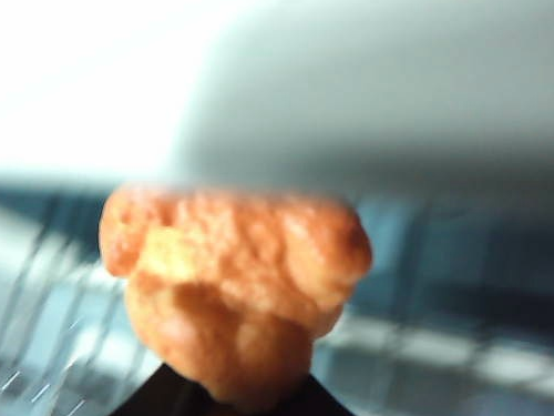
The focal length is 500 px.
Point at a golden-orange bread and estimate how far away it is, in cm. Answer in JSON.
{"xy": [239, 277], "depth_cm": 8.5}
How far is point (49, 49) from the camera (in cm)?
10.2
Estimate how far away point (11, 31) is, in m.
0.10
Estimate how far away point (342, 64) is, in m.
0.08
